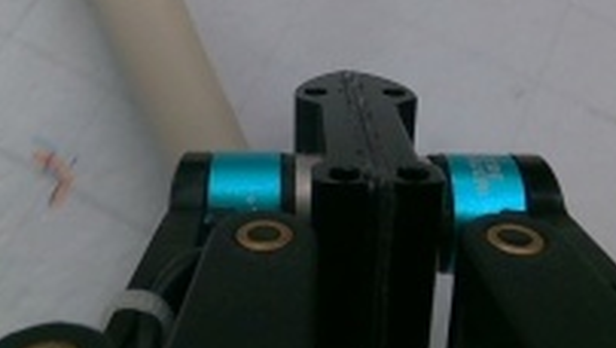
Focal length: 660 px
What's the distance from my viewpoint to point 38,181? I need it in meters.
0.118

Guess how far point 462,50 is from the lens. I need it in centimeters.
13.0

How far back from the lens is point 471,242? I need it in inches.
2.8

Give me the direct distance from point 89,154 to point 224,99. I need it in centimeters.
2.6

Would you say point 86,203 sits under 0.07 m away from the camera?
No.

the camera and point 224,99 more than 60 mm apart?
Yes.

